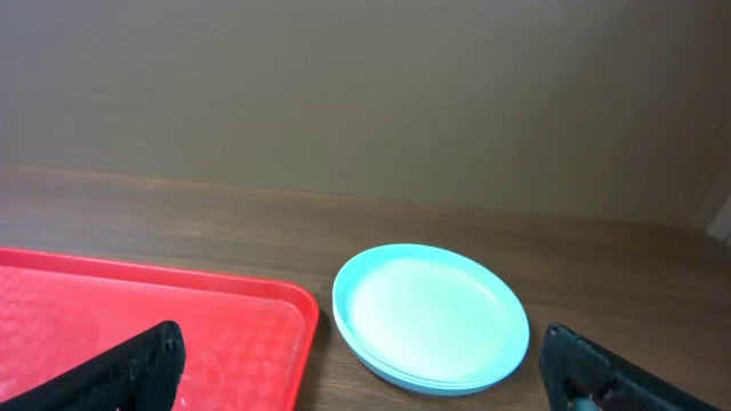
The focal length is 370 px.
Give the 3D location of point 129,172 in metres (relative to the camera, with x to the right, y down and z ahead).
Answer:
(-0.406, -0.054, 0.642)

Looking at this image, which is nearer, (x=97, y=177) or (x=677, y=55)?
(x=677, y=55)

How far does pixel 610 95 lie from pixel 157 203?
69.0 cm

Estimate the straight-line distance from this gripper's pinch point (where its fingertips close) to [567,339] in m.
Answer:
0.05

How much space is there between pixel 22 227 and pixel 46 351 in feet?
0.84

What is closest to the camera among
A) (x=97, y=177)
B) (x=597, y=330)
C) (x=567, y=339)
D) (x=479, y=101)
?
(x=567, y=339)

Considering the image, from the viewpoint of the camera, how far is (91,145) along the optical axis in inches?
24.58

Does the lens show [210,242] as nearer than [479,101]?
Yes

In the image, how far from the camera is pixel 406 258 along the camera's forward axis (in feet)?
1.42

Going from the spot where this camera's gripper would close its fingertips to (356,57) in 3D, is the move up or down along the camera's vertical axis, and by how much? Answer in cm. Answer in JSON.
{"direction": "up", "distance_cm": 24.7}

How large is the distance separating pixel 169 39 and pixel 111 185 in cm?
25.4

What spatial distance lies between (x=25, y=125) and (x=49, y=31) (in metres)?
0.17

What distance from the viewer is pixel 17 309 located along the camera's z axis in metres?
0.34

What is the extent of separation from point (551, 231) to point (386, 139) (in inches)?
11.47

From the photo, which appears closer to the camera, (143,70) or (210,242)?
(210,242)

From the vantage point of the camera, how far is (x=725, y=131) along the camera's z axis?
548 millimetres

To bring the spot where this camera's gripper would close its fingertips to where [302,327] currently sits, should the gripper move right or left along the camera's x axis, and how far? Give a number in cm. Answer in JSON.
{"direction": "left", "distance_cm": 5.6}

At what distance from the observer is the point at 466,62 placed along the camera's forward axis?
20.82 inches

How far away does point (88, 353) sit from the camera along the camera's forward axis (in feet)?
0.99

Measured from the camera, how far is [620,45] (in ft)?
1.66

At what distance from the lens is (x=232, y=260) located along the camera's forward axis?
439 mm

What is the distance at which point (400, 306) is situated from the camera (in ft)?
1.22

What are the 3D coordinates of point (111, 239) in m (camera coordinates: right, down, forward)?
(-0.314, 0.044, 0.460)

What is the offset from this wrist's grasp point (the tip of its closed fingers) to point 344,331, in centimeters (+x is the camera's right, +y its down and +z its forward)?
(-1.5, 7.5, 22.5)

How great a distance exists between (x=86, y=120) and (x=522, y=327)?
0.70 m

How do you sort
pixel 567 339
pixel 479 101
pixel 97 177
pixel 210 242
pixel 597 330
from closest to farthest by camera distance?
pixel 567 339, pixel 597 330, pixel 210 242, pixel 479 101, pixel 97 177

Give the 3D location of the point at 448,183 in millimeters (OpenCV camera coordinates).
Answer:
(142, -34, 614)
